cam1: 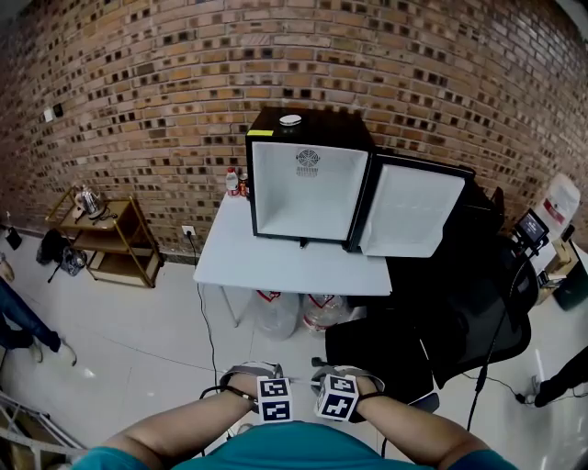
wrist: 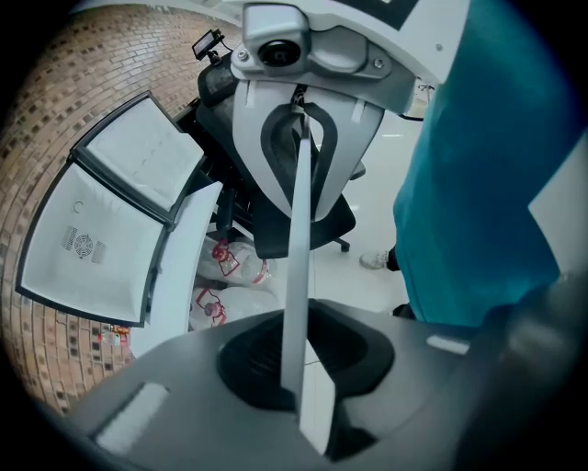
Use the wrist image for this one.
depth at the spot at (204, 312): 0.532m
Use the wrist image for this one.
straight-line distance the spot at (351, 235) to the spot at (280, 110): 1.018m
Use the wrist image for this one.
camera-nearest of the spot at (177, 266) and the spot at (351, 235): the spot at (177, 266)
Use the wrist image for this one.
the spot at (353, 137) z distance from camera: 0.067m
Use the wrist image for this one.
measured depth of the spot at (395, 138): 1.185m
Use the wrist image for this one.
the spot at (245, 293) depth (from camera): 0.714m
